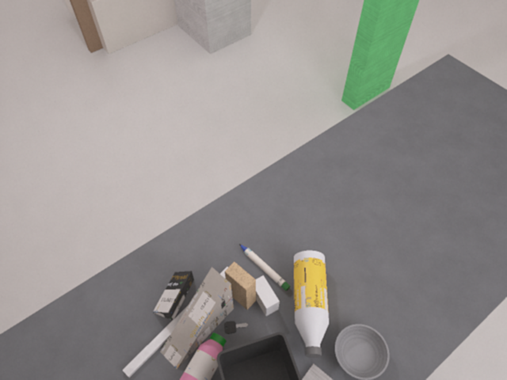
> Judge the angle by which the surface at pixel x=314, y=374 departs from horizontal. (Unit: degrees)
0 deg.
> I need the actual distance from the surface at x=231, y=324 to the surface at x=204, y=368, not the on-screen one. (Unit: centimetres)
10.7 centimetres.
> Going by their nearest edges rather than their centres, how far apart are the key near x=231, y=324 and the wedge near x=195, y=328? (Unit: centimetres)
0.7 centimetres.
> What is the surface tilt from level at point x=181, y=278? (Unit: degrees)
44 deg.
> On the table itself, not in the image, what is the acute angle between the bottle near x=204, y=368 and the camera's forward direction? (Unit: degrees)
28 deg.
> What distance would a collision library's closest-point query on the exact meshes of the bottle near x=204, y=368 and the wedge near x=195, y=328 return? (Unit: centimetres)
0.8 centimetres.
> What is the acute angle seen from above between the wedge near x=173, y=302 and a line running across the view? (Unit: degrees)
68 deg.
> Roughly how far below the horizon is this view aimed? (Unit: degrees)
55 deg.
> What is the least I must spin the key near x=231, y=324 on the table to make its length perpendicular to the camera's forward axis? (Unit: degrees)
8 deg.
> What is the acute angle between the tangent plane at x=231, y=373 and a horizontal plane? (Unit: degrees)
0 deg.
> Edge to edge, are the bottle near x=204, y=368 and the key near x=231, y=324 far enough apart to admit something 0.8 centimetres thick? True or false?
True.
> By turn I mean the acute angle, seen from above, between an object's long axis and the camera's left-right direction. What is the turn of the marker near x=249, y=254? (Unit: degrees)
45 deg.
